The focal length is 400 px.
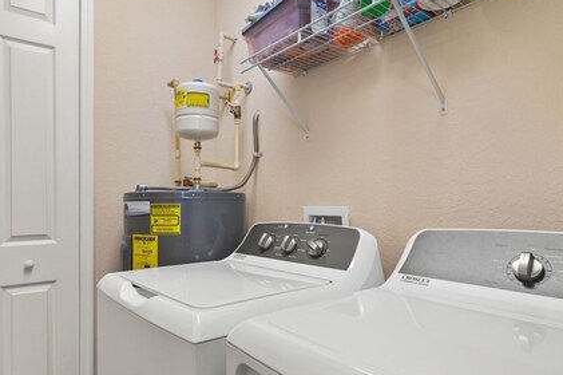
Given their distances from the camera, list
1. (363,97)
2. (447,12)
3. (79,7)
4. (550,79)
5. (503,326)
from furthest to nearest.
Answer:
(79,7) → (363,97) → (447,12) → (550,79) → (503,326)

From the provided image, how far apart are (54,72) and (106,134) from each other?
320mm

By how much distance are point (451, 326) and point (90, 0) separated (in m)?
1.91

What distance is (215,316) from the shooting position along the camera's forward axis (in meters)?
0.73

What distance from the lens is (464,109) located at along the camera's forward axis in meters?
1.17

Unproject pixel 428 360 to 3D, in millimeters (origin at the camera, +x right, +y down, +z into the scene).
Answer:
(187, 222, 501)

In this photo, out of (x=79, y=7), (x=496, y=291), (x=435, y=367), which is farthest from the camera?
(x=79, y=7)

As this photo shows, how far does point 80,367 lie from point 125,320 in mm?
1020

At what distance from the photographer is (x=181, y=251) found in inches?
56.7

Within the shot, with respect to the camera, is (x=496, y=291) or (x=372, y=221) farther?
(x=372, y=221)

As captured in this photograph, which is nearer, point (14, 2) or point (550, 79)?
point (550, 79)

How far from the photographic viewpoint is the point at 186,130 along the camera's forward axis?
5.59 feet

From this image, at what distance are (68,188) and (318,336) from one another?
1.48 meters

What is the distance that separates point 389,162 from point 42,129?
4.59 feet

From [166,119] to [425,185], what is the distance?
131cm

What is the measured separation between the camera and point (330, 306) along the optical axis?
77 cm

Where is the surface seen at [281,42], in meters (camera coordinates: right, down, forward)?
(-0.01, -0.48, 1.38)

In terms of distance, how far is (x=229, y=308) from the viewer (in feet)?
2.50

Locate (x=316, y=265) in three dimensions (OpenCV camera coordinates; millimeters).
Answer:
(98, 229, 1138)

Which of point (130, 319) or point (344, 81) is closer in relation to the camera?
point (130, 319)

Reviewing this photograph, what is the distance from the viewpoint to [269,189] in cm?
180

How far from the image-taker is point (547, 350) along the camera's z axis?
0.55 m

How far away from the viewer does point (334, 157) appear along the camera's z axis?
1.51 metres
